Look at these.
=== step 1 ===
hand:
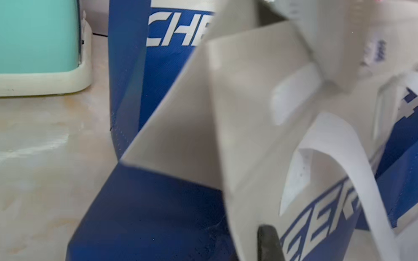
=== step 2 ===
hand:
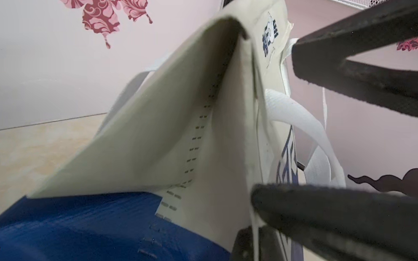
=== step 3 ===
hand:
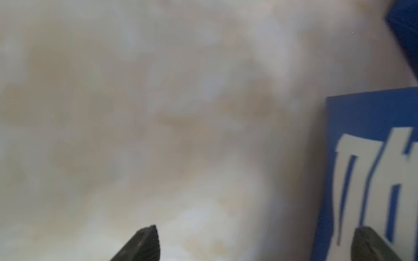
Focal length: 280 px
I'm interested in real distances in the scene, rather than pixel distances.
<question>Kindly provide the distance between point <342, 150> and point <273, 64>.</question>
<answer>5.4 centimeters</answer>
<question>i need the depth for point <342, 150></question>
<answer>12.4 centimeters</answer>
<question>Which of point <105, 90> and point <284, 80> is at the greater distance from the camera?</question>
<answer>Point <284, 80></answer>
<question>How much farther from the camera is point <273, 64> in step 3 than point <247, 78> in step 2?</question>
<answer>6.1 centimeters</answer>
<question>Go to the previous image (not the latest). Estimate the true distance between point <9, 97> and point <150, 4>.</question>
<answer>26.8 centimeters</answer>
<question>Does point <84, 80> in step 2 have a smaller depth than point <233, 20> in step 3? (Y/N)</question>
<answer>N</answer>
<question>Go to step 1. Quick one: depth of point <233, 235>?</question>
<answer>8.2 centimeters</answer>
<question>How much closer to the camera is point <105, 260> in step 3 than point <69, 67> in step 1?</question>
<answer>26.3 centimeters</answer>
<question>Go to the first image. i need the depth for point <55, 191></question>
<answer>32.1 centimeters</answer>
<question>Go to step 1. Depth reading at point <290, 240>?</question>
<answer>10.5 centimeters</answer>
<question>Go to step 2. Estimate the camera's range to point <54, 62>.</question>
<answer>49.5 centimeters</answer>
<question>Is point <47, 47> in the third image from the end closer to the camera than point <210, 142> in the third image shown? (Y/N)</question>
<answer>N</answer>
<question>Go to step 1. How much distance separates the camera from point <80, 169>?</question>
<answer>34.4 centimeters</answer>
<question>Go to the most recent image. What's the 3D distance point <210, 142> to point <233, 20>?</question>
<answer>5.8 centimeters</answer>
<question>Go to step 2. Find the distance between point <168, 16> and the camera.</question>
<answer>57.9 centimeters</answer>
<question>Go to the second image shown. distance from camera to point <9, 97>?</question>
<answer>48.2 centimeters</answer>
